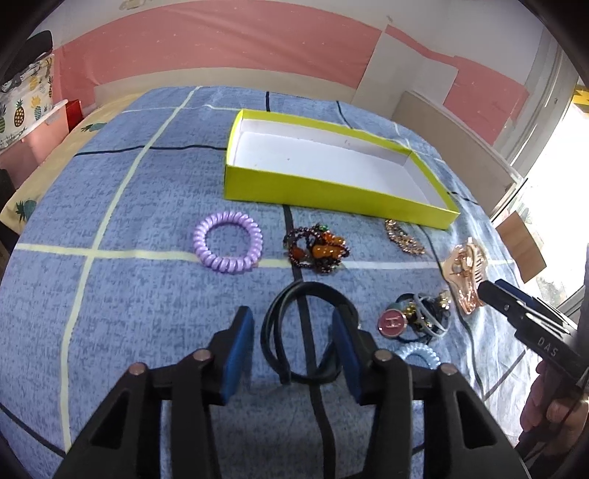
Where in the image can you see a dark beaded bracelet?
(317, 251)

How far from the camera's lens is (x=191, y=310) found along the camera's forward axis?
12.4 centimetres

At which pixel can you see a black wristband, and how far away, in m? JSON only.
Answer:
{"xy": [306, 332], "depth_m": 0.134}

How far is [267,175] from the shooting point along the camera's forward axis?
16.8 cm

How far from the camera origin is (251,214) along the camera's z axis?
181mm

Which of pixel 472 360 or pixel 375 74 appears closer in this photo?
pixel 472 360

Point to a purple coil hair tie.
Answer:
(228, 247)

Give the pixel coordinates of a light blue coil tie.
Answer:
[420,354]

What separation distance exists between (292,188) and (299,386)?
146 mm

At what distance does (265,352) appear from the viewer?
4.68 inches

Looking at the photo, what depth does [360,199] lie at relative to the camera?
0.197 metres

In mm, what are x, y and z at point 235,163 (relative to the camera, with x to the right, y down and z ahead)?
(-58, -93, 218)

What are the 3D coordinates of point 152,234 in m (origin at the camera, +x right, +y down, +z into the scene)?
(-0.106, -0.015, 0.148)

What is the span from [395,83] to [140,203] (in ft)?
5.115

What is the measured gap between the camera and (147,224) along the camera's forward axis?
0.496 ft

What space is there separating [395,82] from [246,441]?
1650 mm

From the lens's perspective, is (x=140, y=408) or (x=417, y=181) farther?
(x=417, y=181)

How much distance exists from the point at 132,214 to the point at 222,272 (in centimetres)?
9.9

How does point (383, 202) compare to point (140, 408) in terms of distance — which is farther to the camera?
point (383, 202)

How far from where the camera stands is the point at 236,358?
8.1 centimetres

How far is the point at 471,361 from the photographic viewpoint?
0.142 metres

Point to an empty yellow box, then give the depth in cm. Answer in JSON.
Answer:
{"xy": [331, 186], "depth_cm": 18.1}
